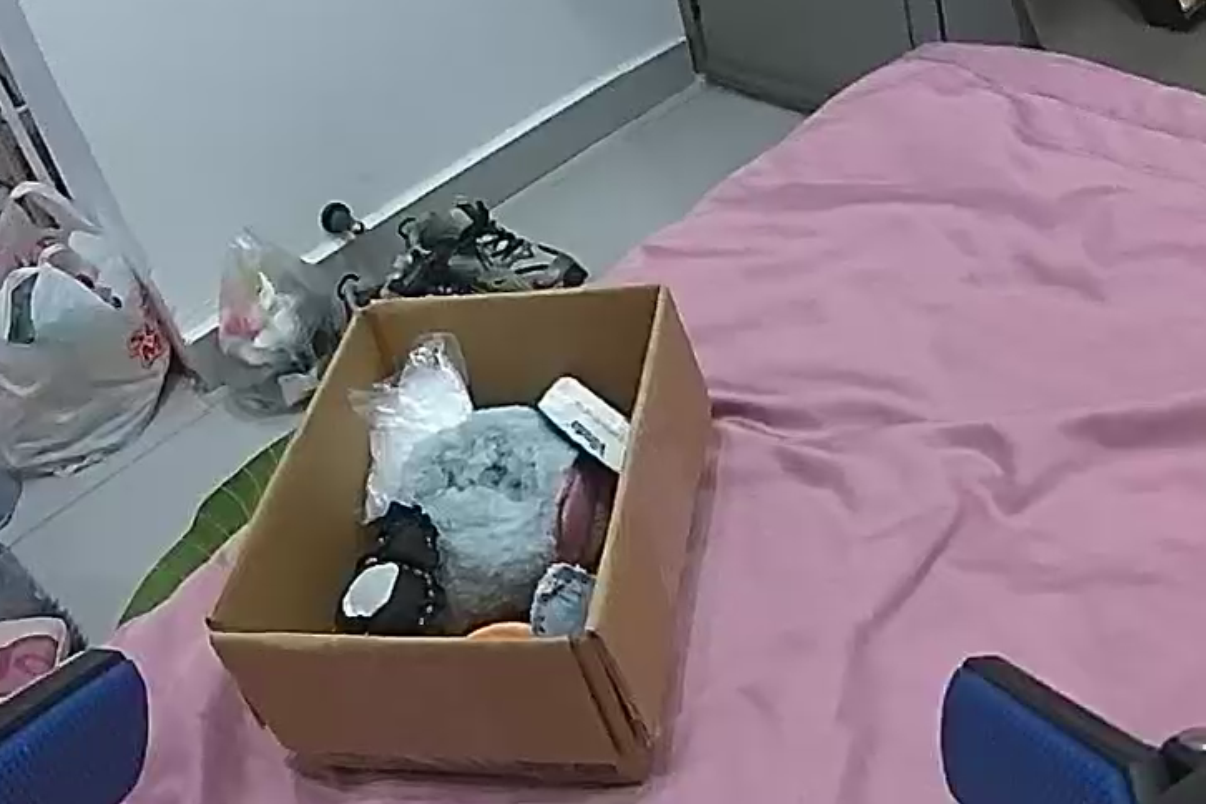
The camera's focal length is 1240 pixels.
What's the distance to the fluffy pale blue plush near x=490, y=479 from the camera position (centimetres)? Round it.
Seen from the camera, the fluffy pale blue plush near x=490, y=479 lies at a depth of 54 cm.
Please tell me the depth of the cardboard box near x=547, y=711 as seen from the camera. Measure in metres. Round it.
The estimated depth of the cardboard box near x=547, y=711 from the camera is 0.44 m.
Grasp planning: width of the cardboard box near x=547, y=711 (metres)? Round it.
The span of the cardboard box near x=547, y=711 from edge to edge is 0.18 m.
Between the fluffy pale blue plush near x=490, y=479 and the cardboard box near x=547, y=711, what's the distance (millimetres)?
A string stretched from the fluffy pale blue plush near x=490, y=479 to the cardboard box near x=547, y=711 would measure 131 mm.
